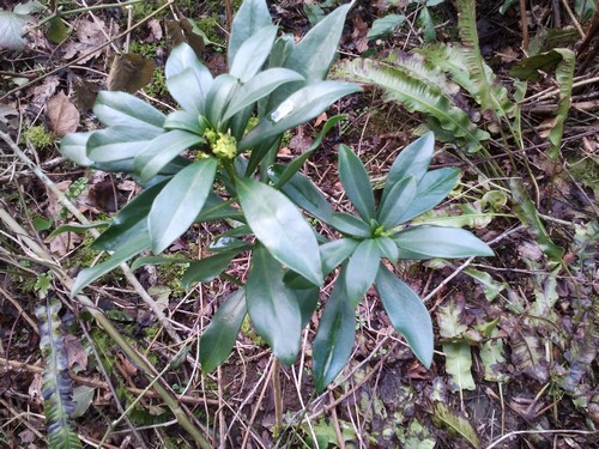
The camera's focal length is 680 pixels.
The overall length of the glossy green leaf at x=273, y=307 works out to 8.3 cm.
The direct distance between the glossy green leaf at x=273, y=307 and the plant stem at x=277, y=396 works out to 16.0 cm.
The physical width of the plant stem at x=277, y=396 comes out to 0.7 cm.
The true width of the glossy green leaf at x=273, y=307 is 3.3 cm.
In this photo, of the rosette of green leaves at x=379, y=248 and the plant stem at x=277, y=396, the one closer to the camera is the rosette of green leaves.
